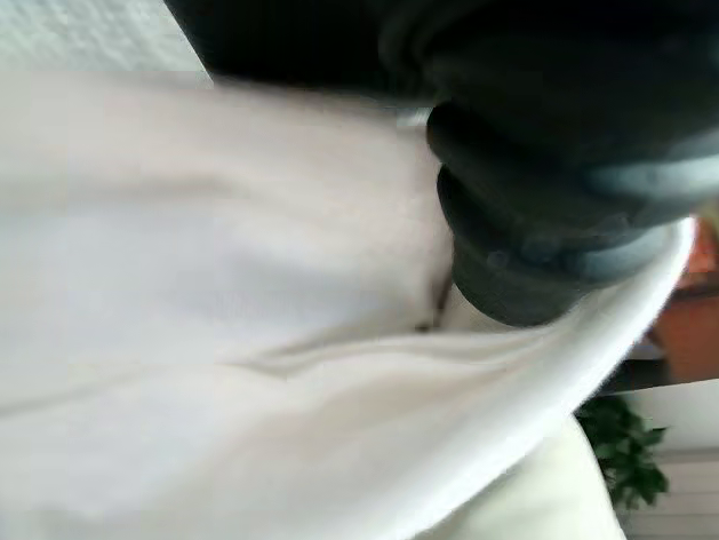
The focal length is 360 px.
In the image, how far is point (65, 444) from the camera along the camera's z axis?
104 millimetres

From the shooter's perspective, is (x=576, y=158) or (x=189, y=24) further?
(x=189, y=24)

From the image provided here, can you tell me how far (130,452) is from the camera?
0.330 feet

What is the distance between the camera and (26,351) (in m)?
0.109

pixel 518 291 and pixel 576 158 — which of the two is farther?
pixel 518 291

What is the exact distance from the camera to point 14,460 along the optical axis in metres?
0.102

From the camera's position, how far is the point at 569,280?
0.230 feet

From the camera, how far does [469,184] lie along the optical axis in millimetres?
70

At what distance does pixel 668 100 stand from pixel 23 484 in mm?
170

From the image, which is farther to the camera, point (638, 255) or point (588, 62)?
point (638, 255)

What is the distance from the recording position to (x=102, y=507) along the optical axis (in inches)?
3.88

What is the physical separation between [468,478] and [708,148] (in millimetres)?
82

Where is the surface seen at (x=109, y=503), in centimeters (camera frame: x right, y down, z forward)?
(-7.2, 6.7, 9.9)

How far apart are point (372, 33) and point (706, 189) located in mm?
68

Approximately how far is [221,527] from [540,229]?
10.4cm

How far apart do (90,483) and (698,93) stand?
156 mm

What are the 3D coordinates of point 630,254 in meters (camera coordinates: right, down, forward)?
(0.051, -0.003, 0.066)

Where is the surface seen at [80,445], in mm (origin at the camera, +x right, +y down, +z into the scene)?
(-83, 52, 103)

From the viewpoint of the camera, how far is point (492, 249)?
7.4 centimetres

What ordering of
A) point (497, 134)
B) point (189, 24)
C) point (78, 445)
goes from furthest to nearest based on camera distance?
point (78, 445), point (189, 24), point (497, 134)

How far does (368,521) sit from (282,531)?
0.072 feet

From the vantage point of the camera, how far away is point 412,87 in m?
0.069

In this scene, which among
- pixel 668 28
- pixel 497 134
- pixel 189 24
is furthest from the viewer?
pixel 189 24
